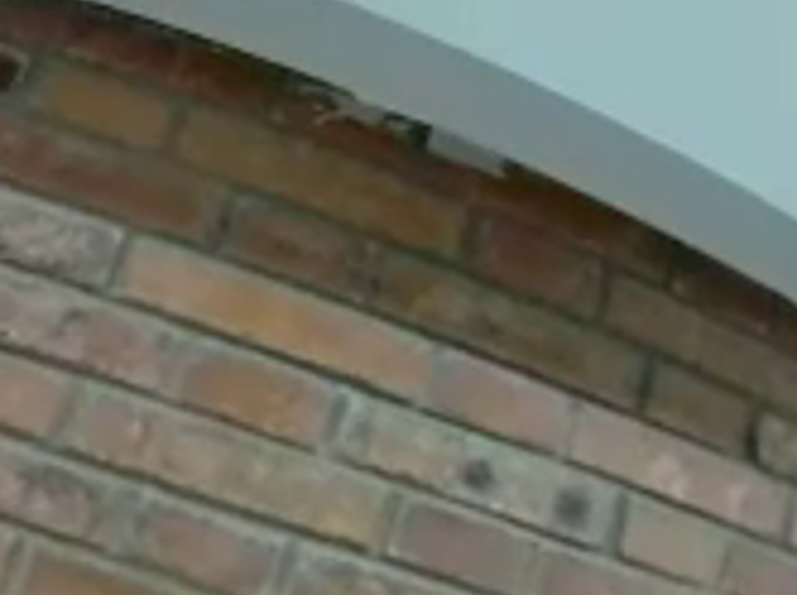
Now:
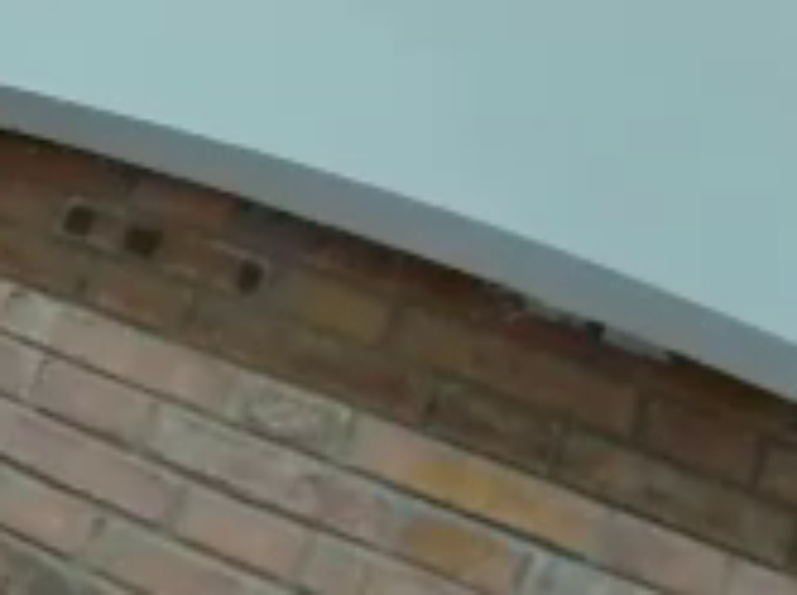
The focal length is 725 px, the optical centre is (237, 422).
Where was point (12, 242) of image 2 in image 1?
out of view
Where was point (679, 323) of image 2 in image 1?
[518, 118]
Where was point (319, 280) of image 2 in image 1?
[86, 76]
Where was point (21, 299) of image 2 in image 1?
out of view
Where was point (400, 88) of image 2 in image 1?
out of view
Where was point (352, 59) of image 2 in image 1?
out of view
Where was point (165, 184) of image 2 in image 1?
out of view
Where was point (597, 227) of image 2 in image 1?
out of view
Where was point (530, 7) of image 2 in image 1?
out of view
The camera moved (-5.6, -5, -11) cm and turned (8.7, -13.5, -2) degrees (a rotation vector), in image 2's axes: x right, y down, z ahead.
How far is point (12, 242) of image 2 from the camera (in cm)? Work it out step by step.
Same point in image 1: out of view, so can't triangulate
Estimated depth ~ 72.8 cm
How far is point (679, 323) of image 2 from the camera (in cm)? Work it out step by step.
Same point in image 1: (518, 118)
Lens distortion: too large to triangulate
Estimated depth ~ 52.2 cm
